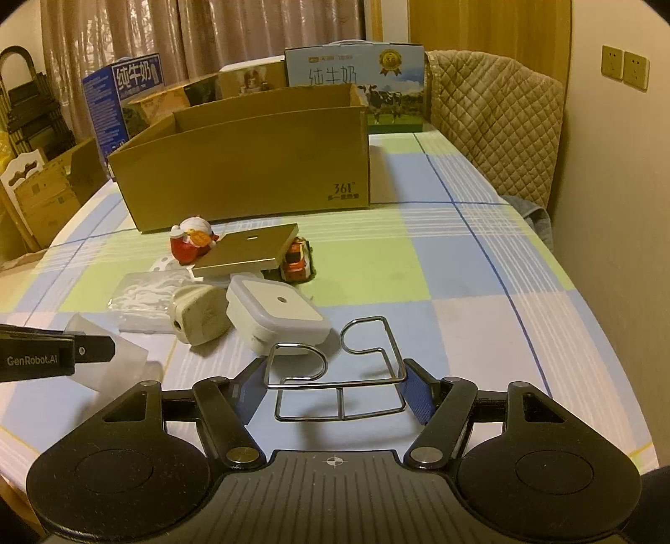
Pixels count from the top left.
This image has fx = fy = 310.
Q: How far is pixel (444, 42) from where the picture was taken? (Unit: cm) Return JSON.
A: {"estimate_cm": 54.4}
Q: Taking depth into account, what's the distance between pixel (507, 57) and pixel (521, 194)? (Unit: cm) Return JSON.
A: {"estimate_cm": 38.5}
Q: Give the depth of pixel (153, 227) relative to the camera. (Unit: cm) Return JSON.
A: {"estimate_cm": 38.1}
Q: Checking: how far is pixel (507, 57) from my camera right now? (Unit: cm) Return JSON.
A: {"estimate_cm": 52.9}
